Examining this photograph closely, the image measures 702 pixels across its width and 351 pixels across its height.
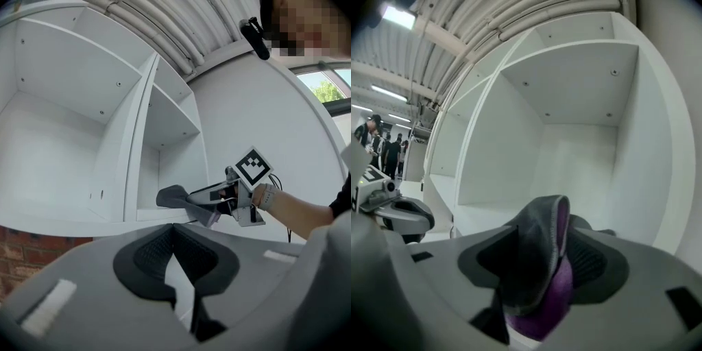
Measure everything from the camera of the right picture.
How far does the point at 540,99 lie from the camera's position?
0.240 meters

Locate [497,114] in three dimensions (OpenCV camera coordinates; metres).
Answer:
(-0.065, -0.130, 0.205)

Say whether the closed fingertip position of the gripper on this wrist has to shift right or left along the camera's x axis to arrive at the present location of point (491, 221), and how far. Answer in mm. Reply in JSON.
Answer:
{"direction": "left", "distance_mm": 67}

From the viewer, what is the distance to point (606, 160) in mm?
244

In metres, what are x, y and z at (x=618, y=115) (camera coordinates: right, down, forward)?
(0.232, -0.160, 0.184)

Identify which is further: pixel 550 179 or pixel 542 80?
pixel 550 179

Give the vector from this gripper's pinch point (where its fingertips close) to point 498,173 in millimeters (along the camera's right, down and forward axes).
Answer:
(-74, -57, 140)

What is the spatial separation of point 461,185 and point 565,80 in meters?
0.290

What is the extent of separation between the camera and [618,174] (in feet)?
0.593

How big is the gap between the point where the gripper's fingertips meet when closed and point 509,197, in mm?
194

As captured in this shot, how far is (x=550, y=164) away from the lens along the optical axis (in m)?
0.343

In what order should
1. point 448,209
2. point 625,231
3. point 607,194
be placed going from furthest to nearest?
1. point 448,209
2. point 607,194
3. point 625,231

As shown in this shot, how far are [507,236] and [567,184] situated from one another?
27.0cm

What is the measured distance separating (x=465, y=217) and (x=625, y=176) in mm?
283

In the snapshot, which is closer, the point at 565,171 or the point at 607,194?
the point at 607,194

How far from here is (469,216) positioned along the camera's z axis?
15.6 cm

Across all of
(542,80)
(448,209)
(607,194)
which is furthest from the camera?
(448,209)

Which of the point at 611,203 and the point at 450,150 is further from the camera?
the point at 450,150

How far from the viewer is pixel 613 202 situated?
0.170 metres

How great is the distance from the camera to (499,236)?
0.072 meters

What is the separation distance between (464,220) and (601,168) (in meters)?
0.351

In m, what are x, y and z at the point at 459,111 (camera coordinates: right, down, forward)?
(-0.316, -0.291, 0.401)

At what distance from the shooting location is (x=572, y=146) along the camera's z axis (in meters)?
0.306

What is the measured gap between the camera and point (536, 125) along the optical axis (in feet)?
1.070

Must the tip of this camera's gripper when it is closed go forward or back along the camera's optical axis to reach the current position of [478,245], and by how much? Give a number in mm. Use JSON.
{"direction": "back", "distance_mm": 50}

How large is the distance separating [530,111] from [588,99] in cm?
17.0

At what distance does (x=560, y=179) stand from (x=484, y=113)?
27.4cm
